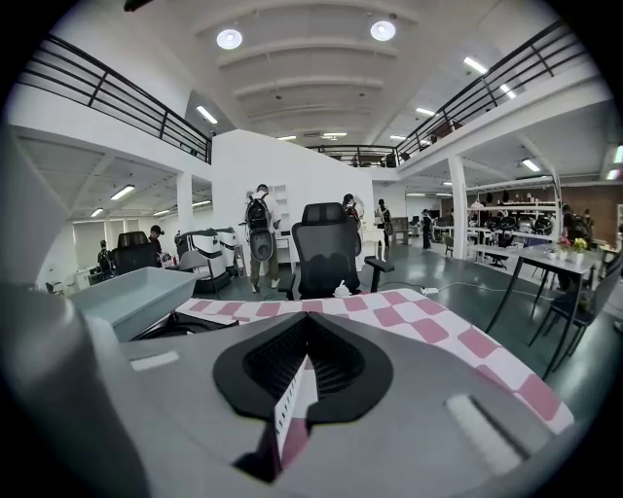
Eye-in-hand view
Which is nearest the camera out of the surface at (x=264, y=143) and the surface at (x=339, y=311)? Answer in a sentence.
Pretty sure it's the surface at (x=339, y=311).
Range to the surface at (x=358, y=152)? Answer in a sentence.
It's 15.5 ft away.
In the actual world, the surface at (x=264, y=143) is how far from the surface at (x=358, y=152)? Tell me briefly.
approx 11.2 ft
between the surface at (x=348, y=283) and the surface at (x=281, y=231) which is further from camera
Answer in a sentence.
The surface at (x=281, y=231) lies farther out.
